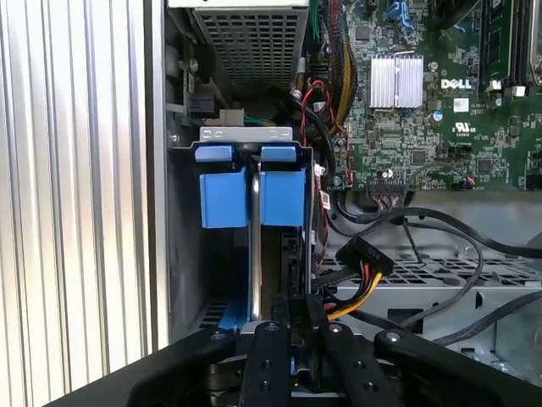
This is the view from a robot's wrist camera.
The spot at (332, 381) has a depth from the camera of 9.0 centimetres.
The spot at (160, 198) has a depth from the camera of 15.3 centimetres.
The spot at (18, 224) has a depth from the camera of 32.7 centimetres.
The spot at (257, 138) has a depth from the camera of 16.0 centimetres.
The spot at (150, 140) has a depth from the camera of 15.1 centimetres.
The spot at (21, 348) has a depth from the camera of 33.3 centimetres.
